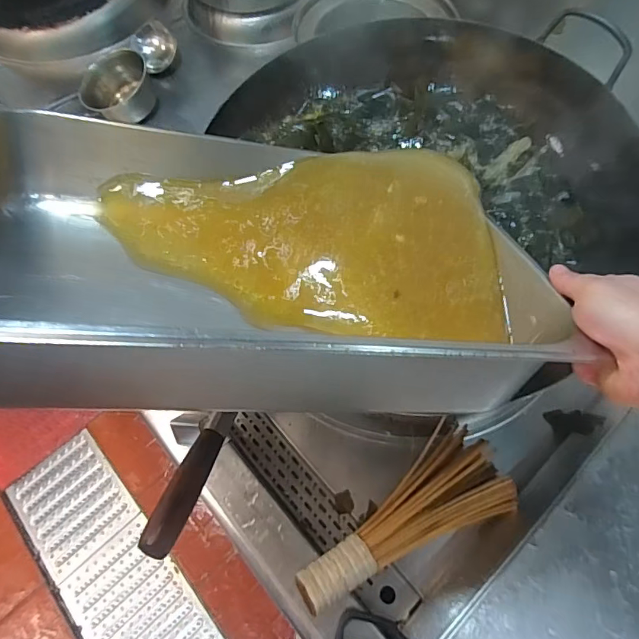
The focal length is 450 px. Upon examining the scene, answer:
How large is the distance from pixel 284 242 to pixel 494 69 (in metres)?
0.464

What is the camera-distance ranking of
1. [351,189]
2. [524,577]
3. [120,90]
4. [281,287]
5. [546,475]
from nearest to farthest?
[281,287] < [351,189] < [524,577] < [546,475] < [120,90]

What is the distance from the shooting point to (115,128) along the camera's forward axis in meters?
0.454

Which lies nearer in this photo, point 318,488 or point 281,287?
point 281,287

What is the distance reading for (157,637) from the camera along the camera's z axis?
1234 mm

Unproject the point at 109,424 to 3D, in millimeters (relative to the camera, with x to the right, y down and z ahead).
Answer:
(-697, 342, 1485)

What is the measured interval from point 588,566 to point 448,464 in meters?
0.191

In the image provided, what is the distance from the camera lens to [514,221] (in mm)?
586

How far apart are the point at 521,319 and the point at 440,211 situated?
0.139 metres

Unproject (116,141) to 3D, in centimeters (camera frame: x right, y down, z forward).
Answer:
(-21.7, -19.0, 46.0)

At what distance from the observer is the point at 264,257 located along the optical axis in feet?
1.492

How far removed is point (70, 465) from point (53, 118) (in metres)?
1.322

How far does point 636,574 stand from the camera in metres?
0.583

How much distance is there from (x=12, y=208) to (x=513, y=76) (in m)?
0.679

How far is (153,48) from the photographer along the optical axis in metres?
1.004

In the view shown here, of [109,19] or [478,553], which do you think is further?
[109,19]

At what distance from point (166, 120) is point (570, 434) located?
985mm

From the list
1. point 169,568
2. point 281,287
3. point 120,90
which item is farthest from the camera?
point 169,568

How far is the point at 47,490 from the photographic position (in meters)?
1.398

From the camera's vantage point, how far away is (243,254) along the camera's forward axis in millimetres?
457

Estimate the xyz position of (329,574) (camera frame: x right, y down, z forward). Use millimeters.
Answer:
(9, 290, 541)

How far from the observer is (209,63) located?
3.805 ft
